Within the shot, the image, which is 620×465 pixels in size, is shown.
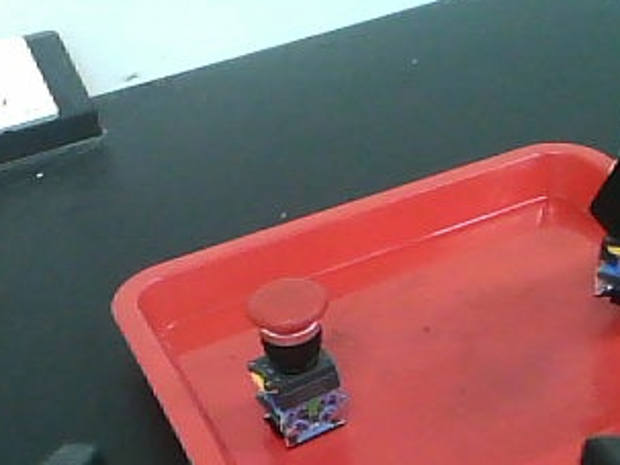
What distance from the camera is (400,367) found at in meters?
0.535

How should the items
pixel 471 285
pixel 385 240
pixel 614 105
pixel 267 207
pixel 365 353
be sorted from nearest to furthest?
pixel 365 353 → pixel 471 285 → pixel 385 240 → pixel 267 207 → pixel 614 105

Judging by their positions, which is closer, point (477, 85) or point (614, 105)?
point (614, 105)

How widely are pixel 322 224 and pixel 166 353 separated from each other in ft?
0.414

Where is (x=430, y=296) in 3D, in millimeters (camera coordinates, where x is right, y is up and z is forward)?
(71, -37, 589)

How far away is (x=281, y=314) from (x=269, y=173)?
308 mm

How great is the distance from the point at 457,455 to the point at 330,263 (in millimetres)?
183

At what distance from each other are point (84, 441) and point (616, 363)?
275 millimetres

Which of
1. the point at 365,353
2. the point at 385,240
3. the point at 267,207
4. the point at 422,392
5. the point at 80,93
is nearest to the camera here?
the point at 422,392

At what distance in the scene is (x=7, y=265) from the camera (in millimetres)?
686

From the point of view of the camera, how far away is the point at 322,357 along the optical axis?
1.602ft

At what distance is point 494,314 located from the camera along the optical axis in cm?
56.7

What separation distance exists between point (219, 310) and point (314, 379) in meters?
0.132

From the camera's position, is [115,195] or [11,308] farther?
[115,195]

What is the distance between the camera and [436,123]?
80.0 cm

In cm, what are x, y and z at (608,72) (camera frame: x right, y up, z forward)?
(25.1, 13.4, 84.7)

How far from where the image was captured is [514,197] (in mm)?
665

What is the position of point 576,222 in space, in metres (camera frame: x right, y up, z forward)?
(0.171, 0.006, 0.644)

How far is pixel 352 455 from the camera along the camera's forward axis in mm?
481

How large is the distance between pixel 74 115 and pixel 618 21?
1.647ft

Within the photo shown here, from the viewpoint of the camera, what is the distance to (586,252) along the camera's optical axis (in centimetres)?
61.1

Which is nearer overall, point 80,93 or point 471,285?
point 471,285

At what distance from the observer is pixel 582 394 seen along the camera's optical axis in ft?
1.643
